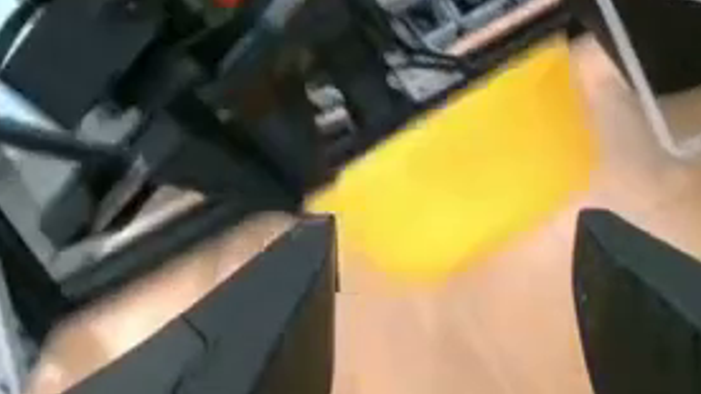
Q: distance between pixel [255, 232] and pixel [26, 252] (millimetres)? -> 229
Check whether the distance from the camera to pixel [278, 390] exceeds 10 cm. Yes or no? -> No
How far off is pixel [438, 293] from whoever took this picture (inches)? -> 19.2
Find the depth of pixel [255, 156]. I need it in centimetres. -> 33.5
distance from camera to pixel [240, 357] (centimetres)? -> 6.8
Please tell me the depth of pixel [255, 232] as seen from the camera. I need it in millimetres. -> 730
